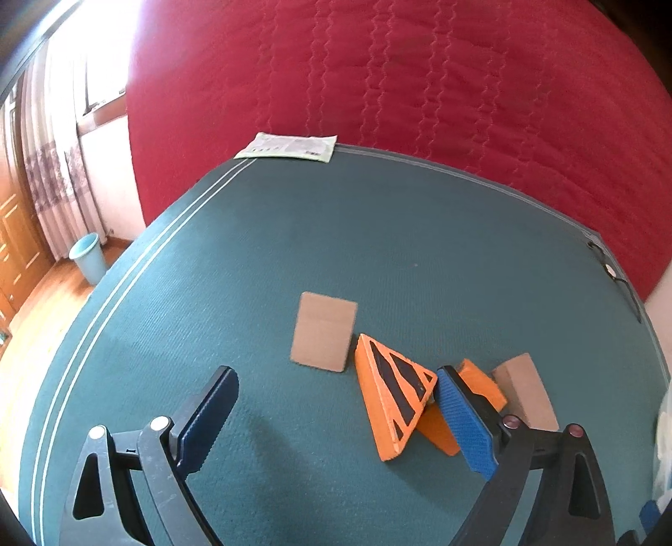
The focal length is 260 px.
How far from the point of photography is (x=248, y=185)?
0.279 metres

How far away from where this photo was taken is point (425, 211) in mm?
266

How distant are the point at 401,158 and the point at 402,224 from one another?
217 millimetres

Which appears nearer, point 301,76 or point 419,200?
point 419,200

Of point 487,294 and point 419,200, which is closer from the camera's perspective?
point 487,294

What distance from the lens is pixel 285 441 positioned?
11.2 cm

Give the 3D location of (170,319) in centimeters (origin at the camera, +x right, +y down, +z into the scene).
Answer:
(-11.4, 1.8, 15.2)

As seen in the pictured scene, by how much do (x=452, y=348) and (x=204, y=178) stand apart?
13.62 inches

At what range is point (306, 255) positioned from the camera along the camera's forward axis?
0.201 meters

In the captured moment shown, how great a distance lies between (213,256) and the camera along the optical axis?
7.65 inches

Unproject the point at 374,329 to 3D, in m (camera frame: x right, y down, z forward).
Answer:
(0.024, 0.022, 0.160)

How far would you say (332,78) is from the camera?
0.333 meters

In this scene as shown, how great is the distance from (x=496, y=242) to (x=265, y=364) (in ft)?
0.852

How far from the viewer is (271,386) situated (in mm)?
131

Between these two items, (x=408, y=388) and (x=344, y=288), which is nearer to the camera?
(x=408, y=388)

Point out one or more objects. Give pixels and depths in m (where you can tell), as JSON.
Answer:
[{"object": "flat tan block", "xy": [323, 332], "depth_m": 0.136}, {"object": "green mat", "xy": [273, 252], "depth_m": 0.201}, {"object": "plain orange wedge", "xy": [479, 382], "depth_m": 0.110}, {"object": "red quilt", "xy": [420, 84], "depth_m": 0.311}, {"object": "blue bin", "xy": [88, 256]}]

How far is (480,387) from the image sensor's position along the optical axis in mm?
108

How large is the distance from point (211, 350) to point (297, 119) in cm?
44.1
